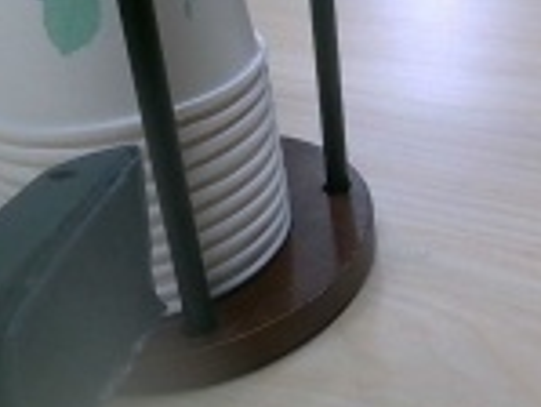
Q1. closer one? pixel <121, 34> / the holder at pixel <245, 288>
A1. pixel <121, 34>

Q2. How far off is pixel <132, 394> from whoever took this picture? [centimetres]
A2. 19.0

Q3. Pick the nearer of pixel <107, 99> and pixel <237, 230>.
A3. pixel <107, 99>

